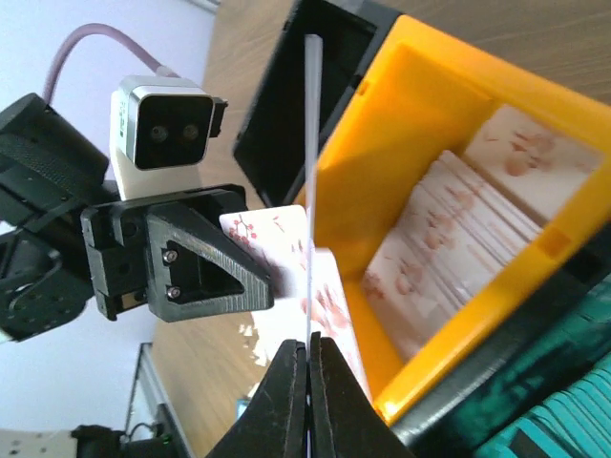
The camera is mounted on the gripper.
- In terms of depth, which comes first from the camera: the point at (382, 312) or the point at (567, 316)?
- The point at (567, 316)
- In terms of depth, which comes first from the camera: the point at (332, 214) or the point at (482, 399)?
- The point at (482, 399)
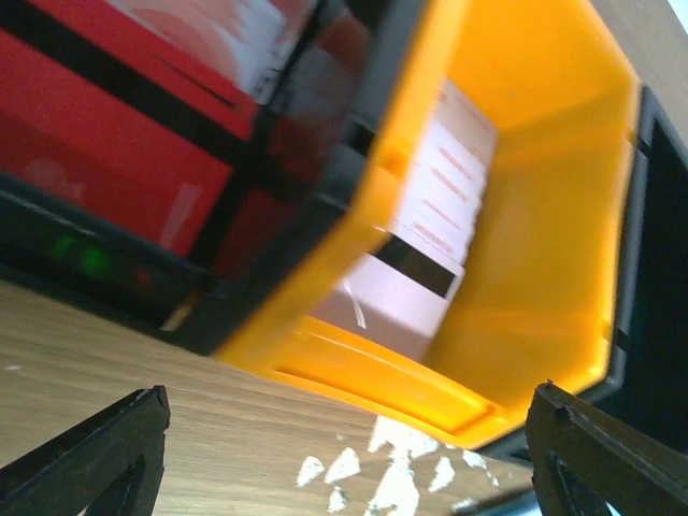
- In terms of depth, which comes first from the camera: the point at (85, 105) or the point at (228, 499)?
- The point at (85, 105)
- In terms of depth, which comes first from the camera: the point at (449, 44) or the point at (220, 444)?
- The point at (449, 44)
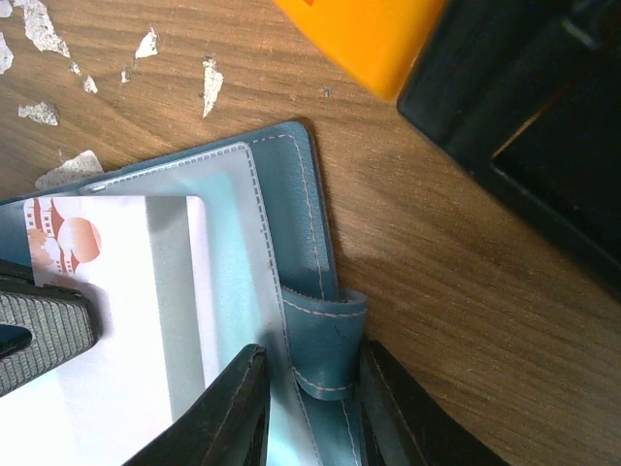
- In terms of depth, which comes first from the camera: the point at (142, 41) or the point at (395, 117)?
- The point at (395, 117)
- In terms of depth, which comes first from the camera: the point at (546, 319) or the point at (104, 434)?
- The point at (546, 319)
